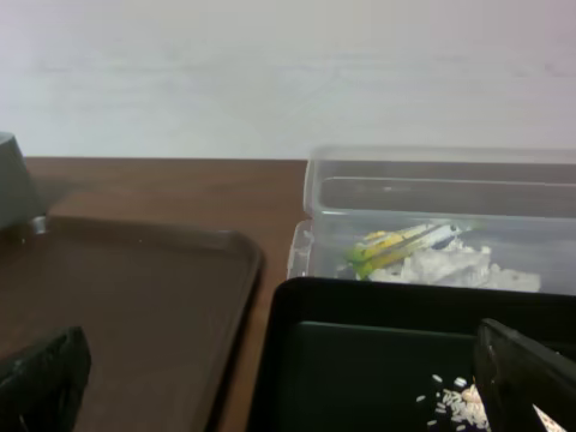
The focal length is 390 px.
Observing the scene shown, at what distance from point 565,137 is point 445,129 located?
172 mm

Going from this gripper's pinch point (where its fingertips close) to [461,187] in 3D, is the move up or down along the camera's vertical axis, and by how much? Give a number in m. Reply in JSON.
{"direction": "up", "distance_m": 0.062}

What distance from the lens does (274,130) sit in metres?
0.60

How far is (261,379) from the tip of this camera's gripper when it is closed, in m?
0.16

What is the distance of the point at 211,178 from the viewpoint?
1.843 ft

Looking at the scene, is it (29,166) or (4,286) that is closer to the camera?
(4,286)

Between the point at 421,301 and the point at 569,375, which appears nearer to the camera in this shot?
the point at 569,375

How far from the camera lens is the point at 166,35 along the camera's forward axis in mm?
535

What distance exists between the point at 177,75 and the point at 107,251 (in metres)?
0.29

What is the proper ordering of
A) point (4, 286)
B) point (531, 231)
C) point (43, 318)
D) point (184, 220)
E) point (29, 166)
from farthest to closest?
point (29, 166), point (184, 220), point (531, 231), point (4, 286), point (43, 318)

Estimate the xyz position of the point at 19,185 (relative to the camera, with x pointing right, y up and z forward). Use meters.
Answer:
(-0.317, 0.036, 0.444)

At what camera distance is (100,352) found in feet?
0.97

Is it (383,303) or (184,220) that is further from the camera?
(184,220)

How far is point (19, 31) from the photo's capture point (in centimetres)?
54.2

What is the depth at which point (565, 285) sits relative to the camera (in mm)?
353

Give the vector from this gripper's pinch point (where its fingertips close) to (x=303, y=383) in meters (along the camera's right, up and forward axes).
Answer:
(0.015, -0.084, 0.181)

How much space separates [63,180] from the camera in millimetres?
561

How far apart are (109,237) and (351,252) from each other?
26.8 cm

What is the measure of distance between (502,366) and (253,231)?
0.37 m

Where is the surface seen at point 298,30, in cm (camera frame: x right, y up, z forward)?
(1.3, 25.0, 52.3)

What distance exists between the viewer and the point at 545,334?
0.30 meters

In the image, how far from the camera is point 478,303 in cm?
30.0

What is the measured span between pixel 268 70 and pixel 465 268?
374 mm

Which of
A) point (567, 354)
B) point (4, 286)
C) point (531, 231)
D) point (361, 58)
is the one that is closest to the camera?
point (567, 354)

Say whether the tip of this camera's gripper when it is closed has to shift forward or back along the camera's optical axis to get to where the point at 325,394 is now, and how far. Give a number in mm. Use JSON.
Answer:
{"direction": "forward", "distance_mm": 174}

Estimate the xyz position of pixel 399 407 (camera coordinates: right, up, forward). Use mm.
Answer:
(73, -127, 261)

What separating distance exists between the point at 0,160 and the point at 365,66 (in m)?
0.47
